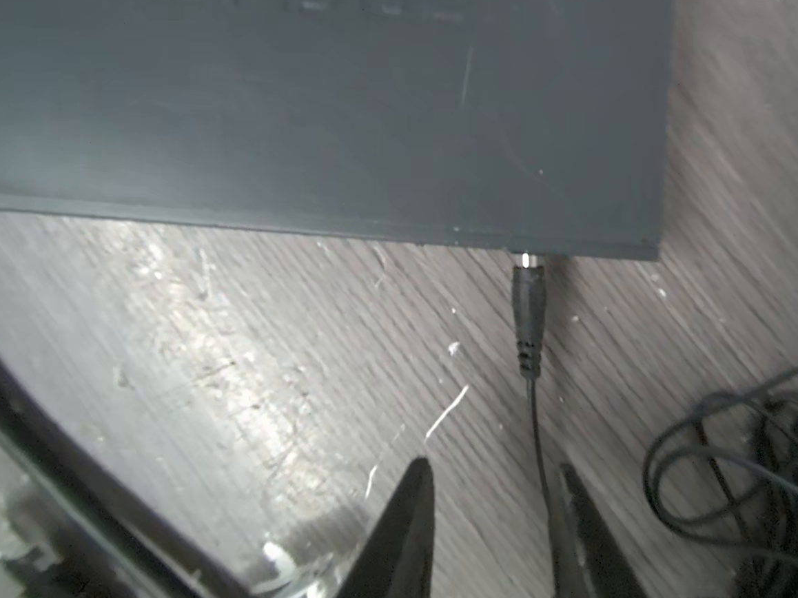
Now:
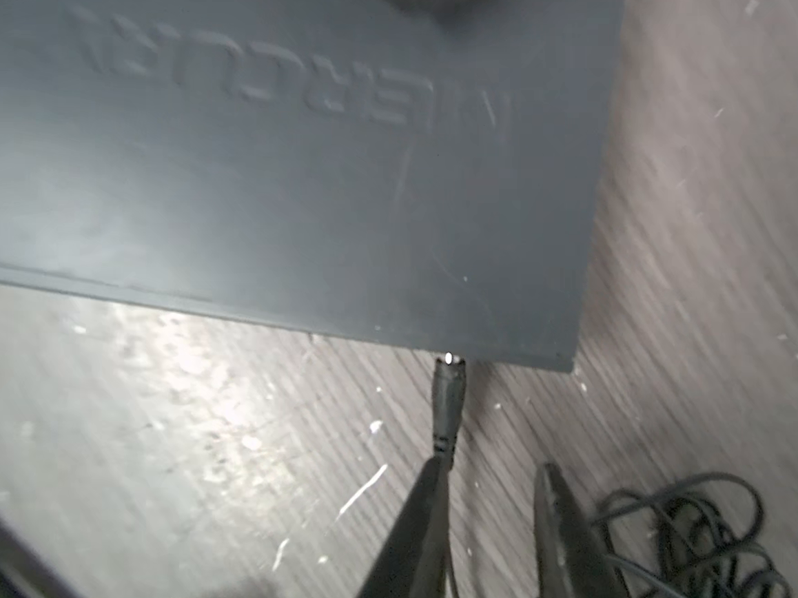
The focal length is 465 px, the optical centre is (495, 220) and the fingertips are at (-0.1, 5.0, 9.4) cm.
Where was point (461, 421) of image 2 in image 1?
[544, 330]
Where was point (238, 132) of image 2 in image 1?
[297, 53]
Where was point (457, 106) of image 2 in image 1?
out of view
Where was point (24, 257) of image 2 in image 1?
[101, 189]
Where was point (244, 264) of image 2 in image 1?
[312, 177]
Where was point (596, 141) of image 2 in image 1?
[660, 22]
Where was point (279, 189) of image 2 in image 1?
[343, 104]
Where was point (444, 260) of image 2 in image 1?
[513, 156]
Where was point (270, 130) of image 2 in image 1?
[328, 48]
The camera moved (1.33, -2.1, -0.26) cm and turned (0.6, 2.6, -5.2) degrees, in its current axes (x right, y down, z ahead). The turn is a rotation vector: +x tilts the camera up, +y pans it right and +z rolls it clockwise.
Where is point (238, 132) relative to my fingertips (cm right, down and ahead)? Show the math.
Same point in image 1: (297, 53)
Lens distortion: small
Corrected for the turn = (297, 53) rotated by (-0.6, -2.6, 5.2) degrees = (289, 37)
Disparity in y = 37 - 132 = -95 px
Pixels from centre = 37 - 220 = -183 px
Depth = (focal length · move down - pixels from centre · move ahead) / disparity = (465 · (-2.1) - (-183) · (-0.26)) / (-95) = (-976.5 - 47.58) / (-95) = -1024.08 / (-95) = 10.8 cm
Right of the camera = (x - centre x) · depth / focal length = (238 - 495) · 10.8 / 465 = -6.0 cm
Down from the camera = (y - centre y) · depth / focal length = (132 - 220) · 10.8 / 465 = -2.0 cm
From the fingertips = (right, down, depth) - fingertips = (-6.0, -2.0, 10.8) - (-0.1, 5.0, 9.4) = (-5.9, -7.0, 1.4) cm
Would closing now pinch that exact spot? no
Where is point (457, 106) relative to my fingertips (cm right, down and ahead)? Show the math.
Same point in image 1: out of view, so can't triangulate
Depth by eye ≈ 11.3 cm
Right of the camera ≈ -0.9 cm
Down from the camera ≈ -2.6 cm
From the fingertips = (right, down, depth) - fingertips = (-0.9, -2.6, 11.3) - (-0.1, 5.0, 9.4) = (-0.8, -7.6, 1.9) cm
Would closing now pinch that exact spot? no
